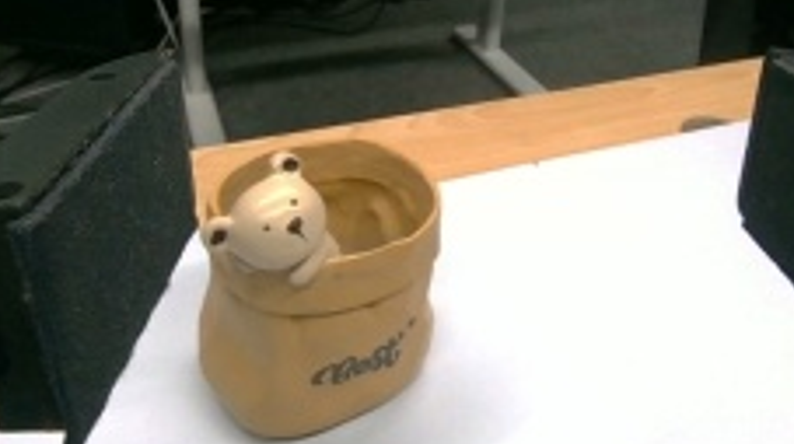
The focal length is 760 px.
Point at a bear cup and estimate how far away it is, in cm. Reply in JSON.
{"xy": [320, 288], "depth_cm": 22.7}
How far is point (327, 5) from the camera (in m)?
2.21
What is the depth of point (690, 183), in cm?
40.8
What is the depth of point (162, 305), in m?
0.31
